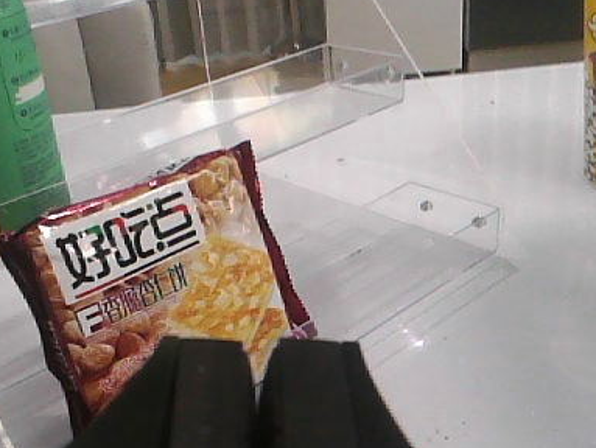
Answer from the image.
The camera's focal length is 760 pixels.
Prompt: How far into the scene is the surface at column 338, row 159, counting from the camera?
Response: 720 mm

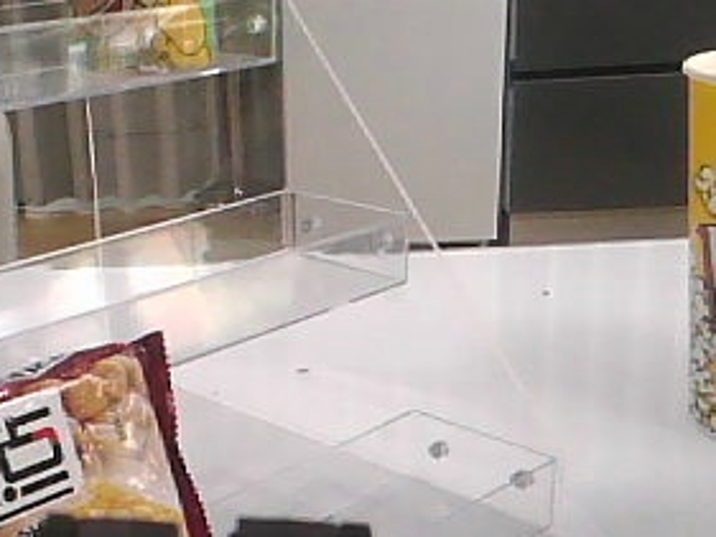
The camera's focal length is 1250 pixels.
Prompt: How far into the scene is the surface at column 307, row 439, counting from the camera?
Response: 638 mm

